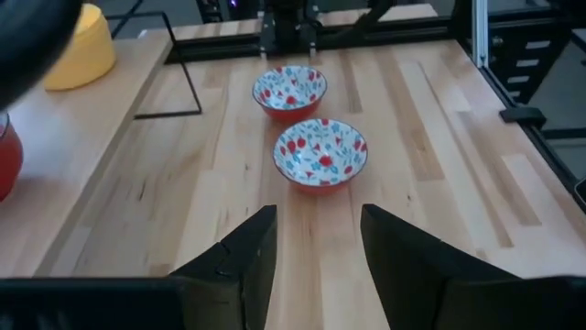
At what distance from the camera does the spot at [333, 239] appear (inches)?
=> 14.2 inches
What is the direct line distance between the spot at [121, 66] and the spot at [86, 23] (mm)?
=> 59 millimetres
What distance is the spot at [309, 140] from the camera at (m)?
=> 0.432 metres
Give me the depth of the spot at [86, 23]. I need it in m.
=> 0.338 metres
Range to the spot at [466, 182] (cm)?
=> 39.5 centimetres
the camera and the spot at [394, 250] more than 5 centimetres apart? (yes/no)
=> yes
